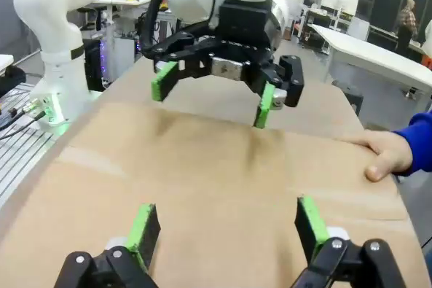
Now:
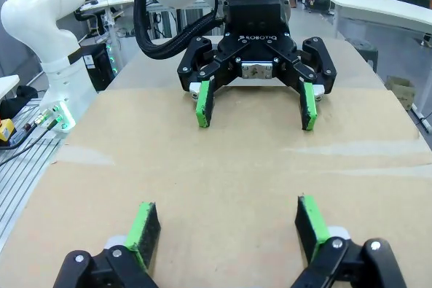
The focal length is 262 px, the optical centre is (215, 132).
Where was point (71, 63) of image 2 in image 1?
[73, 58]
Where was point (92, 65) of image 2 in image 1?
[84, 60]
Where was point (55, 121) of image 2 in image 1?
[43, 112]
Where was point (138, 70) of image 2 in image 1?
[136, 80]
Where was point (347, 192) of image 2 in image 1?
hidden
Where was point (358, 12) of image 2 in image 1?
[353, 59]
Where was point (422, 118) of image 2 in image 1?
hidden
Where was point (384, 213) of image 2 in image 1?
hidden
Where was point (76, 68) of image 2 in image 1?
[76, 64]
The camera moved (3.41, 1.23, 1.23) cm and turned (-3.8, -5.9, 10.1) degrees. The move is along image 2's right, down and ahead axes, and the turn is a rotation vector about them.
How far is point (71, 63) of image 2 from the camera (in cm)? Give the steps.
In image 1: (73, 58)
Lens distortion: too large to triangulate
Depth ≈ 54.7 cm
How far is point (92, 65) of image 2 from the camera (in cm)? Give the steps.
In image 1: (84, 60)
Lens distortion: too large to triangulate
Depth ≈ 177.5 cm
